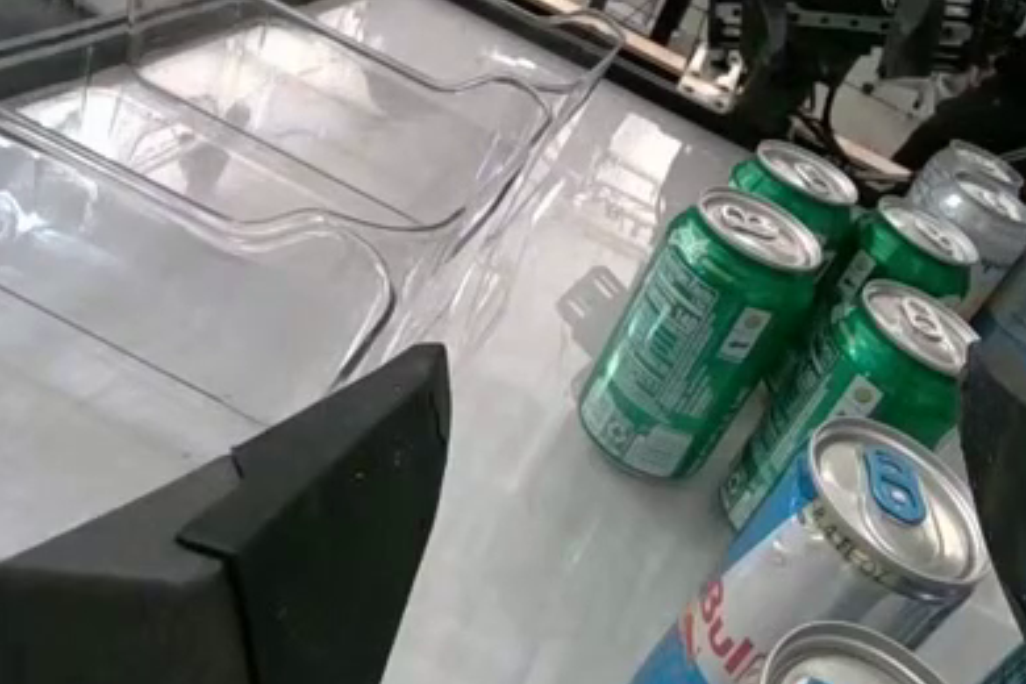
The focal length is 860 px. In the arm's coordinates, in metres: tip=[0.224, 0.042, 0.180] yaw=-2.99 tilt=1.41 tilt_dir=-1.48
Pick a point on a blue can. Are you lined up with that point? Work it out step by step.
Blue can: pixel (861, 535)
Spot straight below the gripper: below the image
Gap right in the image ~ 0.075 m
Gap up in the image ~ 0.056 m
Image right, in the arm's axes = (cos(yaw), sin(yaw)) = (cos(-2.99), sin(-2.99)) = (-0.989, -0.151)
Image up, in the arm's axes = (-sin(yaw), cos(yaw)) = (0.151, -0.989)
Move = gap right * image right + gap up * image up = 0.075 * (-0.989, -0.151) + 0.056 * (0.151, -0.989) = (-0.066, -0.067) m
Target = tip + move = (0.224, 0.042) + (-0.066, -0.067) = (0.158, -0.025) m
Length of the move = sqrt((-0.066)**2 + (-0.067)**2) = 0.094 m
Lined up (within 0.02 m)? 0.094 >= 0.02, so no
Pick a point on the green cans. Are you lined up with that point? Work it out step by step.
Green cans: pixel (769, 317)
Spot straight below the gripper: below the image
Gap right in the image ~ 0.082 m
Gap up in the image ~ 0.184 m
Image right, in the arm's axes = (cos(yaw), sin(yaw)) = (cos(-2.99), sin(-2.99)) = (-0.989, -0.151)
Image up, in the arm's axes = (-sin(yaw), cos(yaw)) = (0.151, -0.989)
Move = gap right * image right + gap up * image up = 0.082 * (-0.989, -0.151) + 0.184 * (0.151, -0.989) = (-0.053, -0.194) m
Target = tip + move = (0.224, 0.042) + (-0.053, -0.194) = (0.171, -0.152) m
Length of the move = sqrt((-0.053)**2 + (-0.194)**2) = 0.201 m
Lined up (within 0.02 m)? 0.201 >= 0.02, so no
